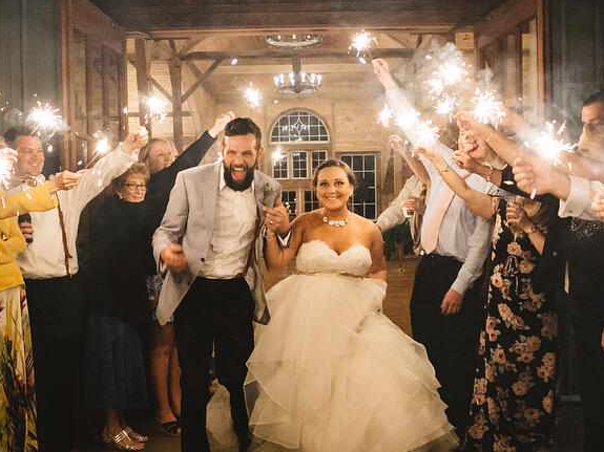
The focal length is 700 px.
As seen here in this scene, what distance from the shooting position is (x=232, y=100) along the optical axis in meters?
18.9

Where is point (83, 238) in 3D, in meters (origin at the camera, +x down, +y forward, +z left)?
(0.09, 4.76, 1.50)

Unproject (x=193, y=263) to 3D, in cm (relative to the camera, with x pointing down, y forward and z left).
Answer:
(20, 365, 57)

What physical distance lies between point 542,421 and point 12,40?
4.07m

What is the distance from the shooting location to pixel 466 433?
13.5ft

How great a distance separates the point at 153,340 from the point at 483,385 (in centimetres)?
222

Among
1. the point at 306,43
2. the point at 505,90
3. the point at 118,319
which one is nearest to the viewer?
the point at 118,319

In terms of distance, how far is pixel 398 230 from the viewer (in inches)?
655

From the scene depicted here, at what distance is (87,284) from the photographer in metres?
4.43

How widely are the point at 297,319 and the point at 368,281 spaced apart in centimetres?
51

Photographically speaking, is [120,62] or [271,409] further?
[120,62]

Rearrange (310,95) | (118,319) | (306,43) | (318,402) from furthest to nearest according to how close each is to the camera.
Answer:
(310,95), (306,43), (118,319), (318,402)

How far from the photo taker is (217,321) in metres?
3.69

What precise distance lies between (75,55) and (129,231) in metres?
1.36

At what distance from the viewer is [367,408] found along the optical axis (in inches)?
139

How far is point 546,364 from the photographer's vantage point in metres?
3.89

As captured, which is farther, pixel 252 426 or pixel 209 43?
pixel 209 43

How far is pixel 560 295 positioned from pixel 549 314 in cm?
74

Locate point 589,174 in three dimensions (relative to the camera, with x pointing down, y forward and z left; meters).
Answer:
(-0.21, 2.80, -1.15)

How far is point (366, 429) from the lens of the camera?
11.5 ft

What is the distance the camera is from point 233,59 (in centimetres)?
1254

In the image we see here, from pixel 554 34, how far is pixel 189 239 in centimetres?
307

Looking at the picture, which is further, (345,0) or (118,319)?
(345,0)
